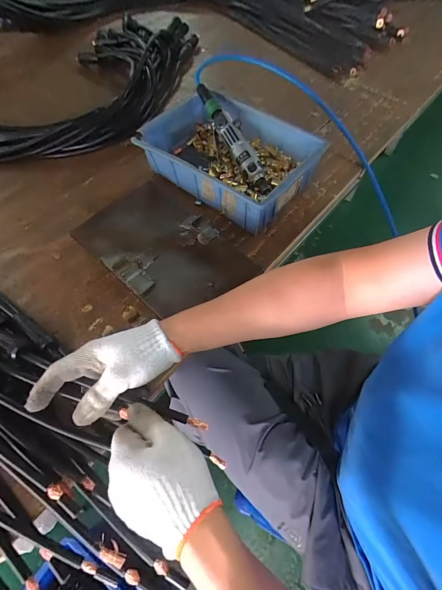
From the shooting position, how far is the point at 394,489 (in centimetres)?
27.6

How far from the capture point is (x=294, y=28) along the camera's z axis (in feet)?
2.585

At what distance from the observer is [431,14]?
89.5 centimetres

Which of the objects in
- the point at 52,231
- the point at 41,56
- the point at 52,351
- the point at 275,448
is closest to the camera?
the point at 52,351

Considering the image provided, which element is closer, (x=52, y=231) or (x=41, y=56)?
(x=52, y=231)

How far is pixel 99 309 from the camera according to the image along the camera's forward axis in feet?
1.506

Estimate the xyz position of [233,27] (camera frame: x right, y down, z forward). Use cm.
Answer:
(4.0, -85.5, 94.2)

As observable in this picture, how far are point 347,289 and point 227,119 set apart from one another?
1.323ft

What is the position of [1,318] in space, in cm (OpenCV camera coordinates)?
(-30.3, 3.2, 40.6)

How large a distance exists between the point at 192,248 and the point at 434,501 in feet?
1.357

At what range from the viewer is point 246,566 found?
236 mm

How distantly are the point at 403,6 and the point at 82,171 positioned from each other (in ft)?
3.517

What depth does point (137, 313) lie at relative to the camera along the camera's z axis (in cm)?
45.8

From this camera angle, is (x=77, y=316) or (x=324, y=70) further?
(x=324, y=70)

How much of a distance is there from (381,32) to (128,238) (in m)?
0.946

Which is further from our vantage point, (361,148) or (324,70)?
(324,70)

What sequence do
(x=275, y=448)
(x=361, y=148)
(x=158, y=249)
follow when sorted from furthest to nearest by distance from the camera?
(x=361, y=148) > (x=158, y=249) > (x=275, y=448)

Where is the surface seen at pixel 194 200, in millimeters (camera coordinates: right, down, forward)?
(-50, -180, 560)

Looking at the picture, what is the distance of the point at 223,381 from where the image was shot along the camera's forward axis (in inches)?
19.29

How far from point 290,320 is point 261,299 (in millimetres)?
47

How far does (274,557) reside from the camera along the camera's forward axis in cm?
90.8

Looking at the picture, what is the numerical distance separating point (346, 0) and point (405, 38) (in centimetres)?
21.9

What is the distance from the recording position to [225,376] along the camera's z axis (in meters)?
0.493
